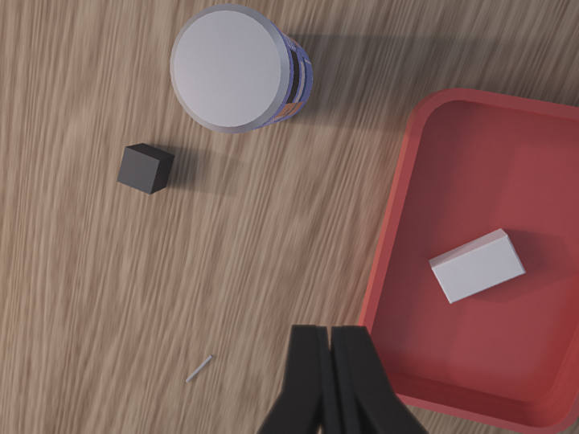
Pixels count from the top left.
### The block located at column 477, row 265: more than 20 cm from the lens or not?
Yep.

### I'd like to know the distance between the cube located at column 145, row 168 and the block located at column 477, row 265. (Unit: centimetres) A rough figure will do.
Roughly 27 cm in a straight line.

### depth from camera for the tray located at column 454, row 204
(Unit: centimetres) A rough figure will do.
About 35 cm.

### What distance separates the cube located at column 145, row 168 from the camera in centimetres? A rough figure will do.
The cube located at column 145, row 168 sits about 35 cm away.

